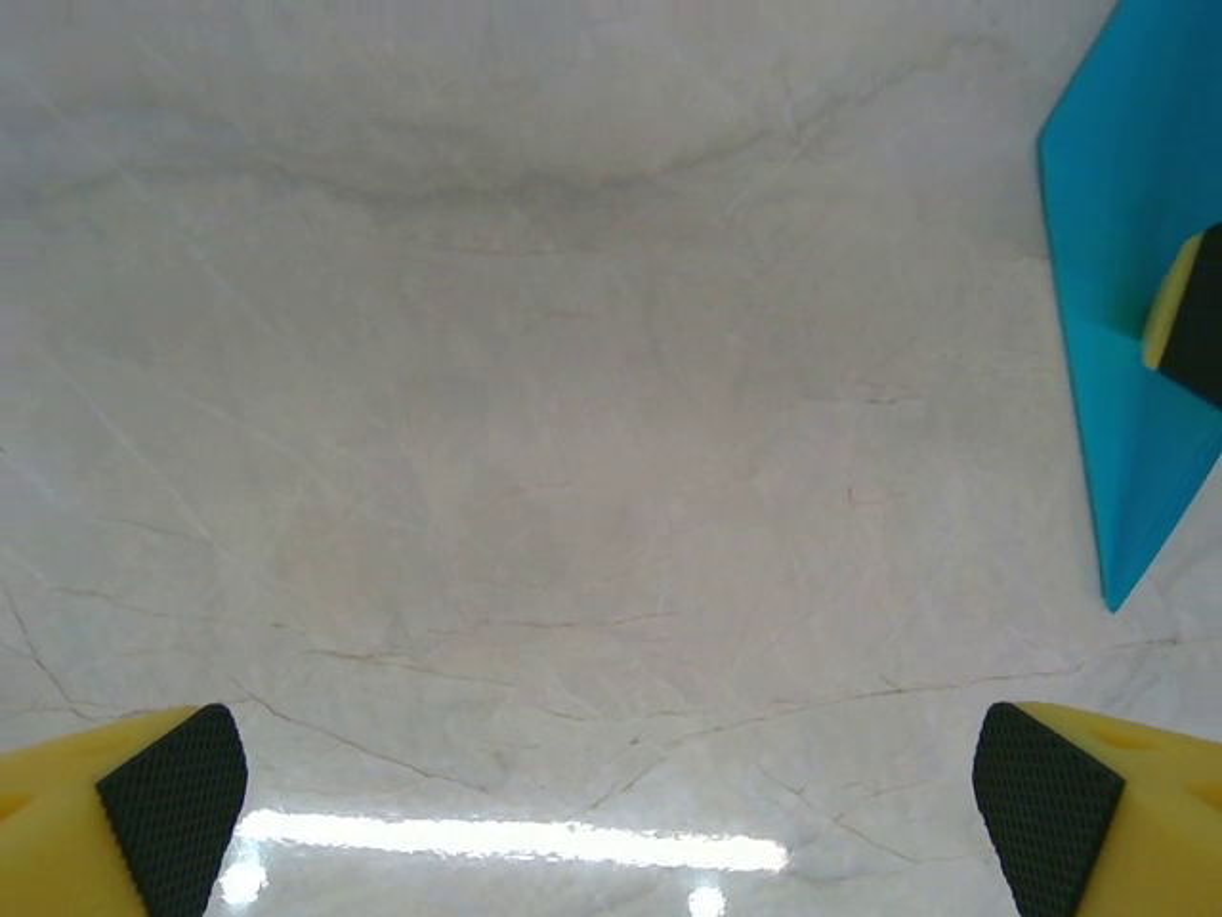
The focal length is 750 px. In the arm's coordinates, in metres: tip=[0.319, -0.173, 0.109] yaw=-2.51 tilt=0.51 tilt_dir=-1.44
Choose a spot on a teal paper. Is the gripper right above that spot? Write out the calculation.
Teal paper: pixel (1131, 144)
Spot straight below the gripper: (505, 603)
Gap right in the picture ≈ 0.177 m
Gap up in the picture ≈ 0.123 m
Picture right, in the arm's axes = (cos(yaw), sin(yaw)) = (cos(-2.51), sin(-2.51)) = (-0.807, -0.590)
Picture up, in the arm's axes = (-sin(yaw), cos(yaw)) = (0.590, -0.807)
Move = gap right × picture right + gap up × picture up = 0.177 × (-0.807, -0.590) + 0.123 × (0.590, -0.807) = (-0.070, -0.204) m
Target = tip + move = (0.319, -0.173) + (-0.070, -0.204) = (0.249, -0.377) m
Distance to move = √((-0.070)² + (-0.204)²) = 0.216 m
Lined up (within 0.02 m)? 0.216 ≥ 0.02, so no
